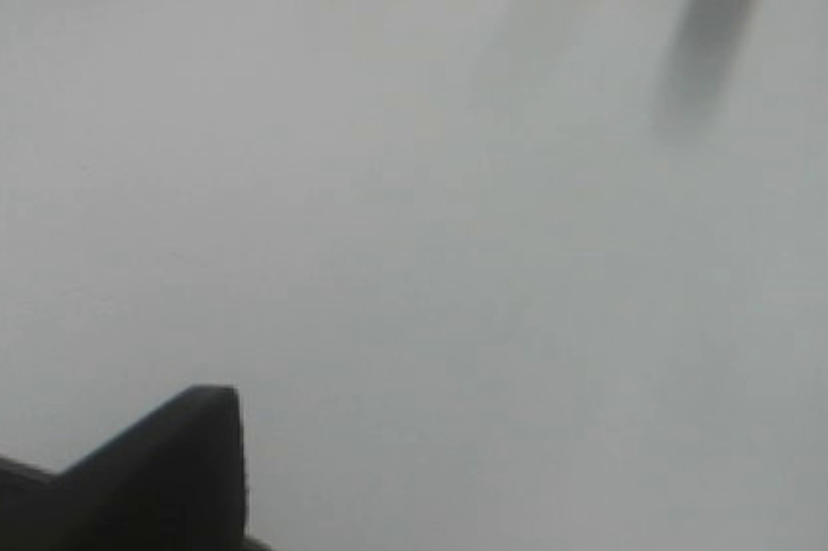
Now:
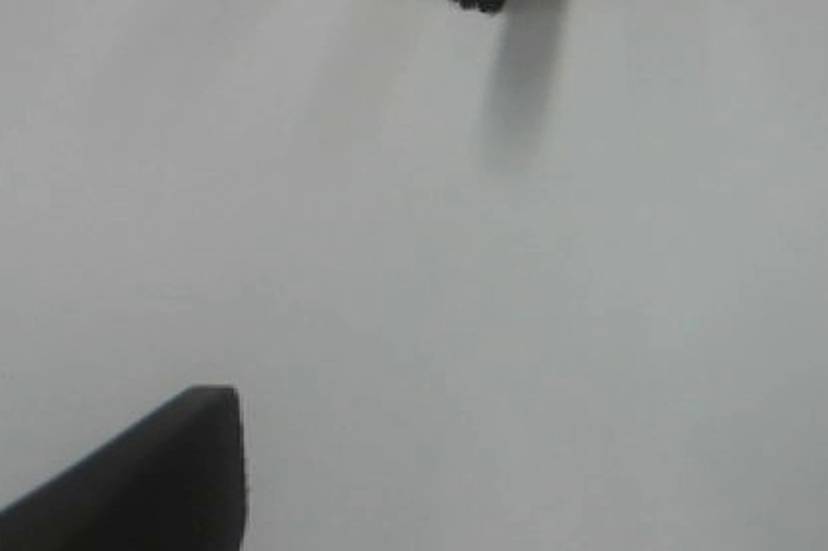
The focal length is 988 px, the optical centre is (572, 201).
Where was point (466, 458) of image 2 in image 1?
[593, 422]
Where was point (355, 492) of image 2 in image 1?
[482, 433]
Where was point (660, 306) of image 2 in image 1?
[814, 305]
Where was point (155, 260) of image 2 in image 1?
[327, 171]
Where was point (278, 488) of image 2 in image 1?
[410, 414]
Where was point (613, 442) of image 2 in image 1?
[743, 436]
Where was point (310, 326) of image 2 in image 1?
[461, 261]
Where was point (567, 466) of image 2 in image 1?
[693, 451]
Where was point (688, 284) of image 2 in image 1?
out of view
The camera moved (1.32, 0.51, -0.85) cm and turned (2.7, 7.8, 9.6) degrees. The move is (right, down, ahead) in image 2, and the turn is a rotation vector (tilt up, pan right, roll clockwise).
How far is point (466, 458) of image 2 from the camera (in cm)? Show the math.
Match in image 1: (593, 422)
Lens distortion: small
Without the rotation = (593, 422) rotated by (-2.7, -7.8, -9.6) degrees = (499, 477)
Disparity in x = 499 - 466 = 33 px
Pixels from centre = 499 - 572 = -73 px
Depth = (focal length × move right - pixels from centre × move ahead) / disparity = (988 × 1.32 - (-73) × (-0.85)) / 33 = (1304.16 - 62.05) / 33 = 1242.11 / 33 = 37.6 cm
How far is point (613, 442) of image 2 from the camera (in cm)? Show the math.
Match in image 1: (743, 436)
Lens distortion: small
Without the rotation = (743, 436) rotated by (-2.7, -7.8, -9.6) degrees = (649, 461)
Disparity in x = 649 - 613 = 36 px
Pixels from centre = 649 - 572 = 77 px
Depth = (focal length × move right - pixels from centre × move ahead) / disparity = (988 × 1.32 - 77 × (-0.85)) / 36 = (1304.16 - (-65.45)) / 36 = 1369.61 / 36 = 38.0 cm
